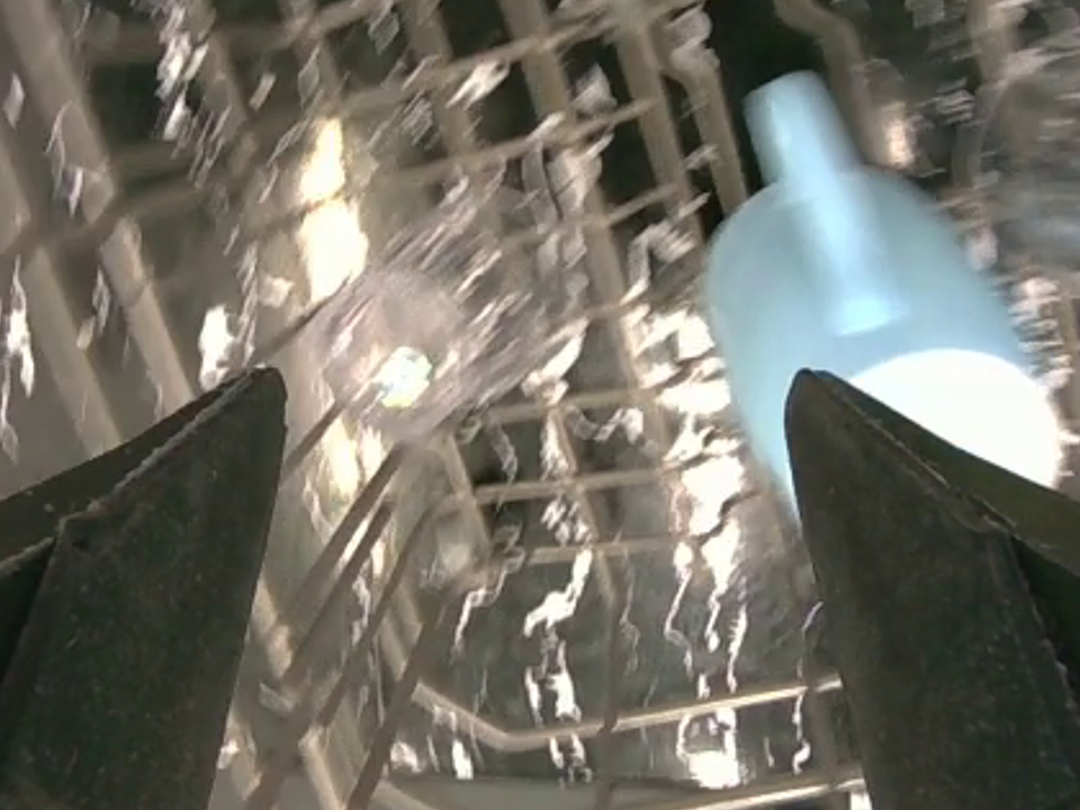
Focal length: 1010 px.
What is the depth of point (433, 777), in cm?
42.7
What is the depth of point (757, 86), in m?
0.354
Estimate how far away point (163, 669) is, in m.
0.103
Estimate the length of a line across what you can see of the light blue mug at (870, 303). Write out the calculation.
Actual size ~ 6.8 cm
Opposite edges: (729, 370), (969, 257)
Apparent size = sqrt((969 - 729)**2 + (370 - 257)**2) = 265 px
